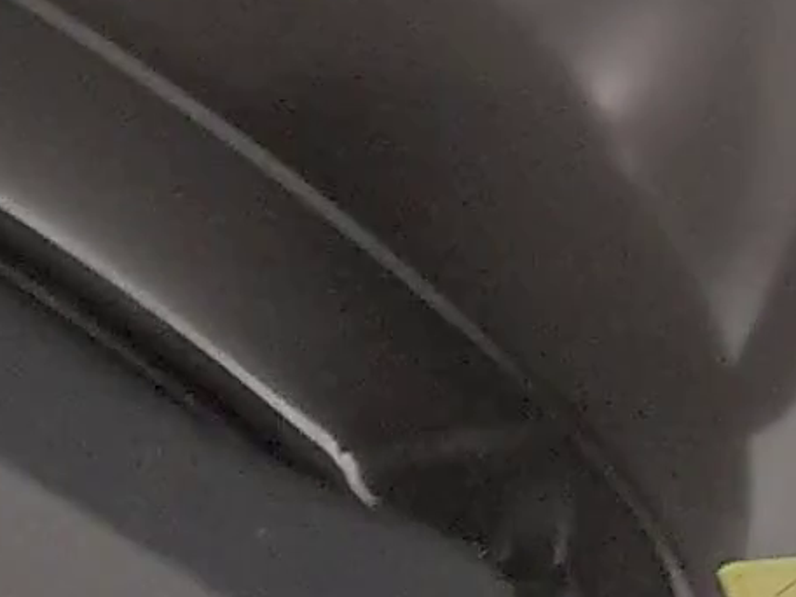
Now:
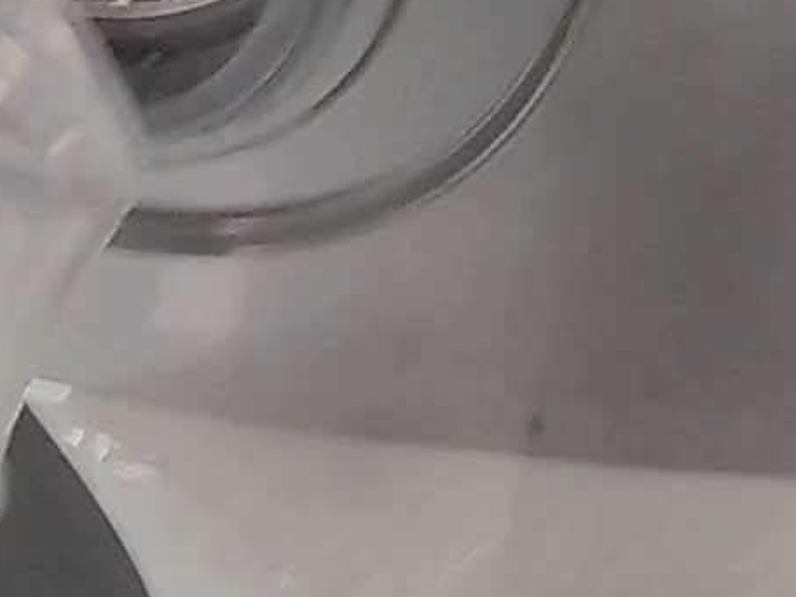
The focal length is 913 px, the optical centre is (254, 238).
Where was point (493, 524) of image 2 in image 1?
out of view
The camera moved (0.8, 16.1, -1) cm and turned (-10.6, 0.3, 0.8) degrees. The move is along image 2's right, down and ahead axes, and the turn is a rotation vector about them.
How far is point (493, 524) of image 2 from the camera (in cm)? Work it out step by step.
In image 1: out of view, so can't triangulate
Depth ≈ 51.8 cm
